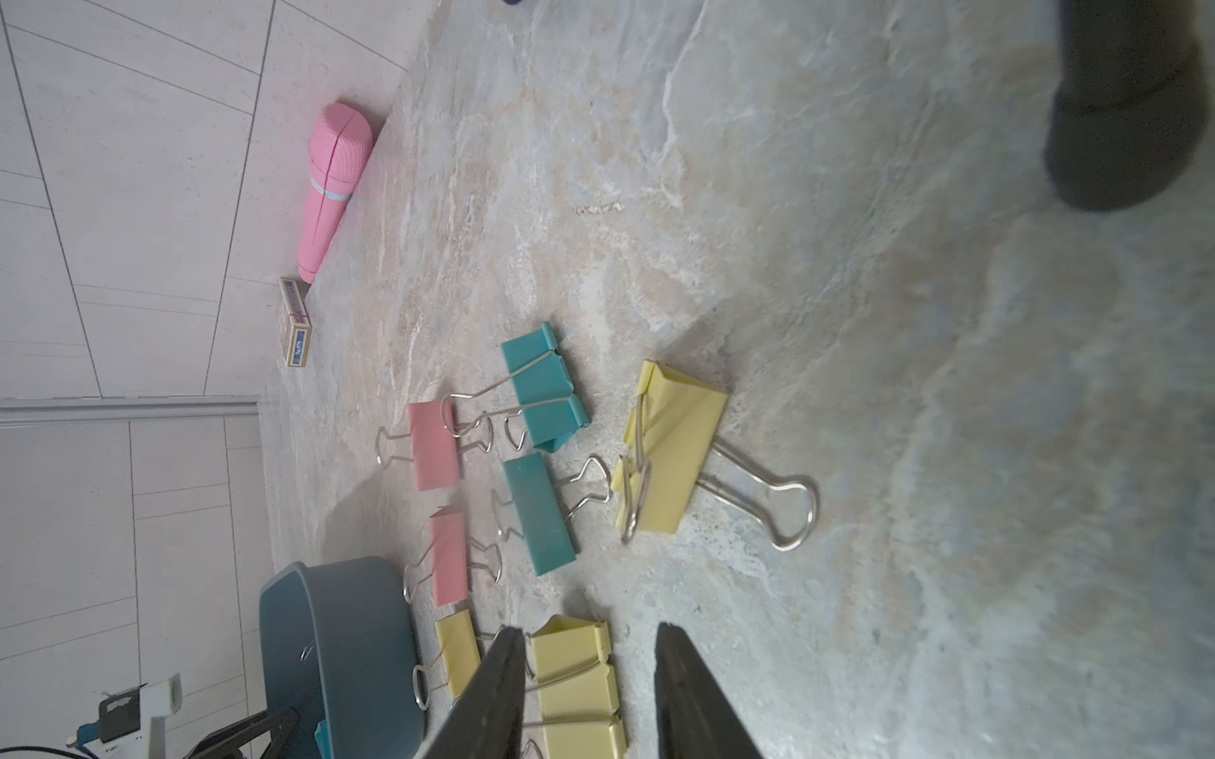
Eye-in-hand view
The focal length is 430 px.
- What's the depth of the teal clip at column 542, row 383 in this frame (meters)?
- That's 0.192 m.
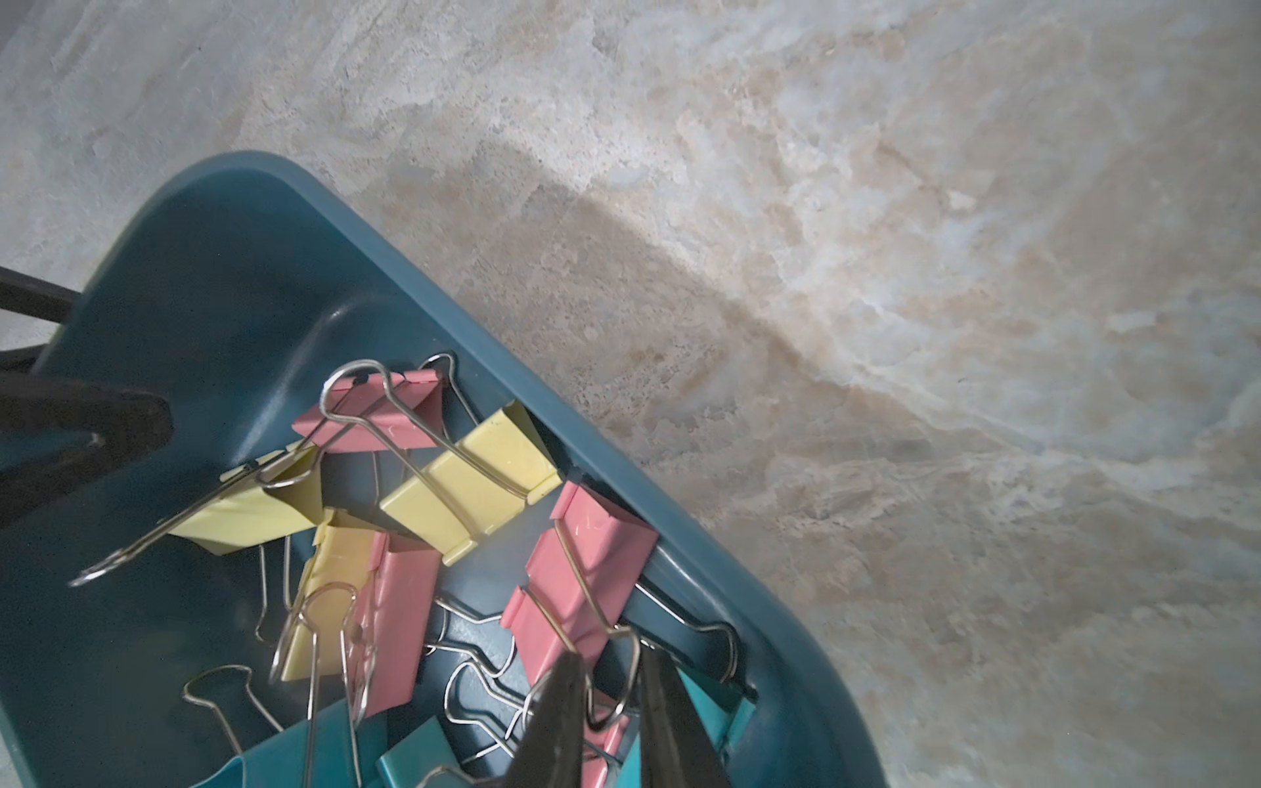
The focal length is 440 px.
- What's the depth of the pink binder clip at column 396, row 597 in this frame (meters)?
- That's 0.149 m.
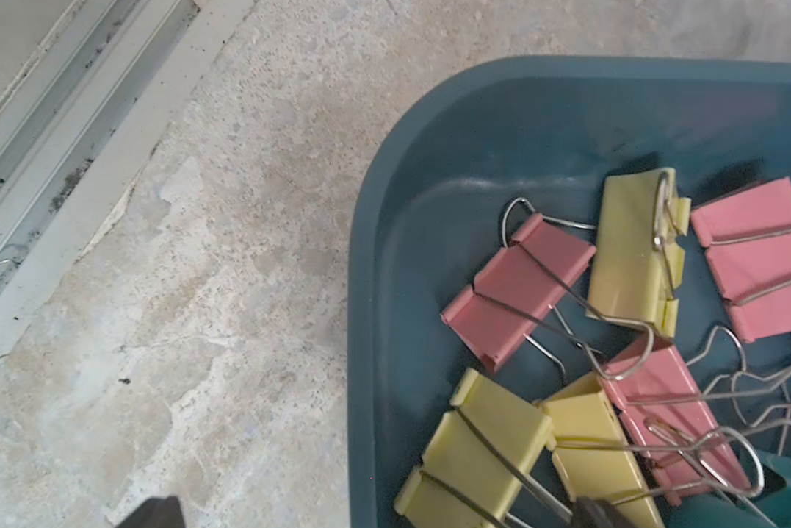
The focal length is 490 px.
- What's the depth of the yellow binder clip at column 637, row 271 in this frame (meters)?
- That's 0.169 m.
